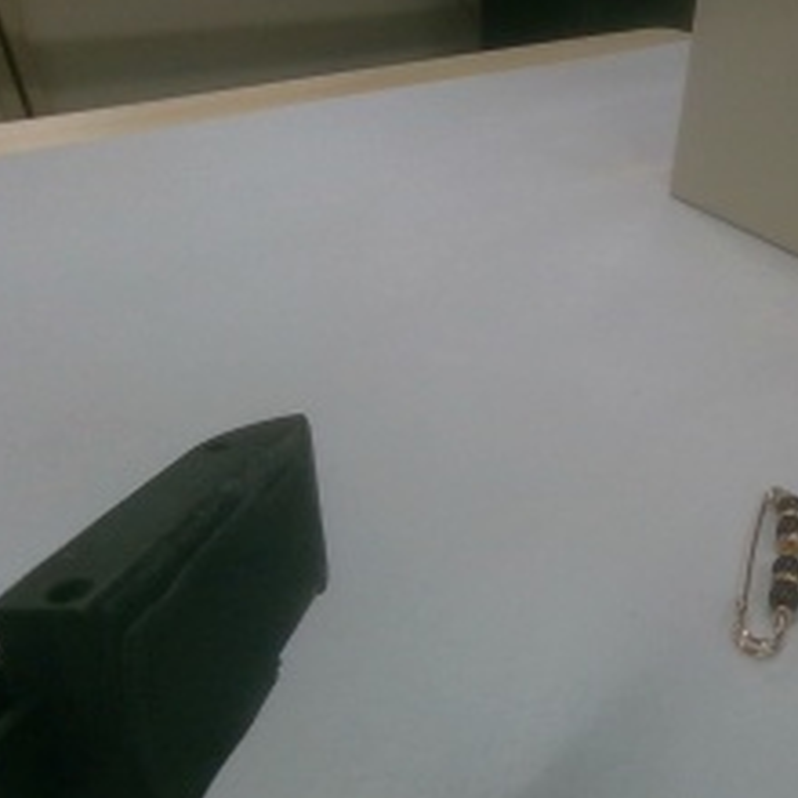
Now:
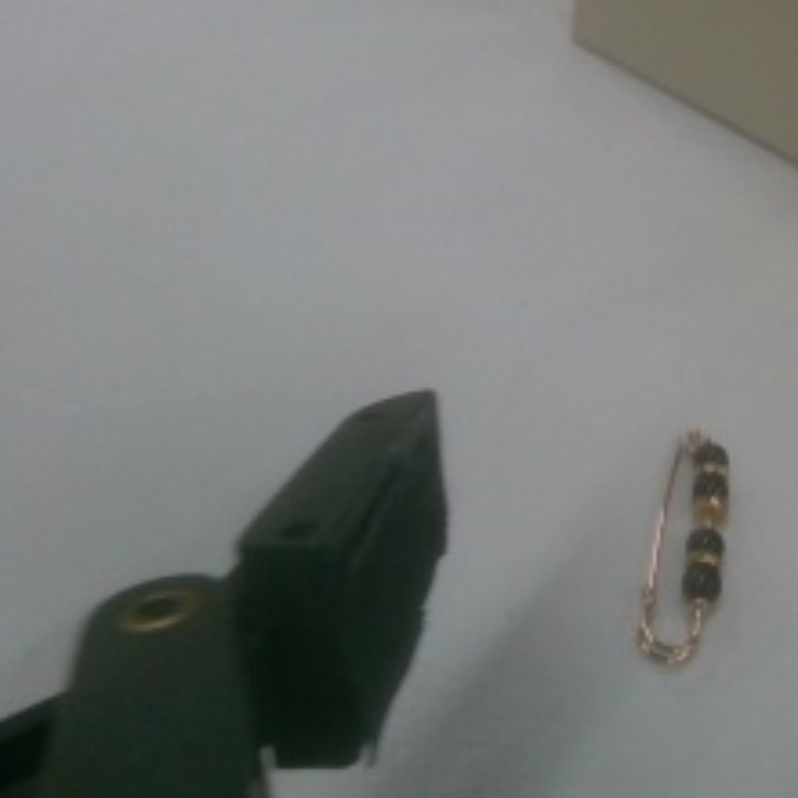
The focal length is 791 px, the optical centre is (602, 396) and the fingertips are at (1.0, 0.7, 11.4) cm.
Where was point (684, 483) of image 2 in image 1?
[770, 525]
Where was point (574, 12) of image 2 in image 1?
[672, 171]
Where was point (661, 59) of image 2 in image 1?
[744, 206]
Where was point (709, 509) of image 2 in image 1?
[789, 542]
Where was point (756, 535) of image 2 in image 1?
out of view
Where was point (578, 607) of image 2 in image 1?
[675, 613]
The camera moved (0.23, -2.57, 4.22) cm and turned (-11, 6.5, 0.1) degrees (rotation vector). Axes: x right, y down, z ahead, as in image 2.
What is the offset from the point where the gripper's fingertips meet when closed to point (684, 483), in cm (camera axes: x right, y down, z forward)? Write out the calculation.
Match in image 1: (770, 525)
Lens distortion: small
With the camera's turn undone = (770, 525) rotated by (11, -6.5, -0.1) degrees = (676, 371)
Parallax in y = 371 - 483 = -112 px
Pixels from centre = 371 - 396 = -25 px
Depth = (focal length × move down - pixels from centre × move ahead) / parallax = (791 × (-2.57) - (-25) × 4.22) / (-112) = (-2032.87 - (-105.5)) / (-112) = -1927.37 / (-112) = 17.2 cm
Right of the camera = (x - centre x) × depth / focal length = (684 - 602) × 17.2 / 791 = 1.8 cm
Down from the camera = (y - centre y) × depth / focal length = (483 - 396) × 17.2 / 791 = 1.9 cm
From the fingertips = (right, down, depth) - fingertips = (1.8, 1.9, 17.2) - (1.0, 0.7, 11.4) = (0.8, 1.2, 5.8) cm
Between the fingers? no
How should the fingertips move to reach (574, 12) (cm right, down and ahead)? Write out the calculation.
Match in image 1: (672, 171)
Lens distortion: small, but the shift is too small to rely on once the turn is undone
Depth ≈ 30.1 cm
Right of the camera = (x - centre x) × depth / focal length = (574 - 602) × 30.1 / 791 = -1.1 cm
Down from the camera = (y - centre y) × depth / focal length = (12 - 396) × 30.1 / 791 = -14.6 cm
From the fingertips = (right, down, depth) - fingertips = (-1.1, -14.6, 30.1) - (1.0, 0.7, 11.4) = (-2.1, -15.3, 18.7) cm
Between the fingers? no
